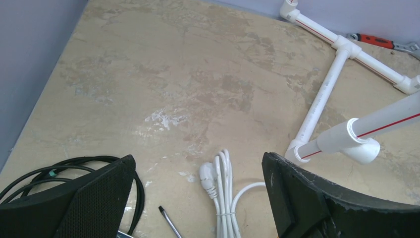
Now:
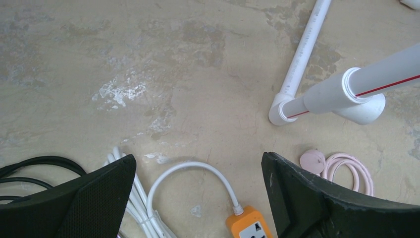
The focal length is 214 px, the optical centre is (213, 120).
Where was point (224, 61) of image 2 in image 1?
[251, 108]
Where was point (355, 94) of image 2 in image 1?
[357, 136]
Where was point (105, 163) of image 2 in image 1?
[145, 173]
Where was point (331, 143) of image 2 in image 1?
hidden
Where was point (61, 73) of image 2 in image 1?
[126, 96]
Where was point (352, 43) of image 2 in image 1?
[355, 111]
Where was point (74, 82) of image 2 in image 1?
[134, 105]
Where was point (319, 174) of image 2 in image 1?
hidden
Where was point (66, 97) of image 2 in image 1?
[126, 115]
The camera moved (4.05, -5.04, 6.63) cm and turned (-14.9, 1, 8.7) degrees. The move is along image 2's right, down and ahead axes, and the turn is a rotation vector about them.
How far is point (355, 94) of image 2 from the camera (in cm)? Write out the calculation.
In image 1: (357, 136)
Lens distortion: small
With the camera's turn undone = (357, 136) rotated by (14.9, -1, -8.7) degrees = (352, 58)
Parallax in y = 58 − 94 = -36 px
Pixels from centre = 58 − 120 = -62 px
Depth = (focal length × move down − pixels from centre × move ahead) / parallax = (214 × (-5.04) − (-62) × 6.63) / (-36) = (-1078.56 − (-411.06)) / (-36) = -667.5 / (-36) = 18.5 cm
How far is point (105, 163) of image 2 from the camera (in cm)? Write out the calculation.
In image 1: (145, 173)
Lens distortion: small
With the camera's turn undone = (145, 173) rotated by (14.9, -1, -8.7) degrees = (148, 126)
Parallax in x = 148 − 105 = 43 px
Pixels from centre = 148 − 213 = -65 px
Depth = (focal length × move right − pixels from centre × move ahead) / parallax = (214 × 4.05 − (-65) × 6.63) / 43 = (866.7 − (-430.95)) / 43 = 1297.65 / 43 = 30.2 cm
